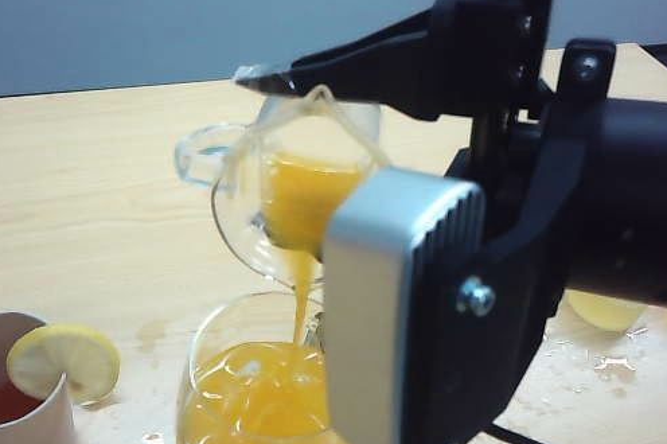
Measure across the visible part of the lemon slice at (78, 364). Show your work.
Real size: about 5.8 cm
Edge pixels: (9, 354), (120, 371)
Apparent size = sqrt((120 - 9)^2 + (371 - 354)^2) = 112 px
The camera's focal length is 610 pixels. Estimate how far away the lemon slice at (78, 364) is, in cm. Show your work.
Distance from the camera = focal length * real size / apparent size = 610 * 5.8 / 112 = 31.6 cm
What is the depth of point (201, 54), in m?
1.846
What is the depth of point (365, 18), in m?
1.925
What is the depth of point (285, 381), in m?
0.248
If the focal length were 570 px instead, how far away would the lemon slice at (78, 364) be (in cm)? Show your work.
Distance from the camera = focal length * real size / apparent size = 570 * 5.8 / 112 = 29.5 cm
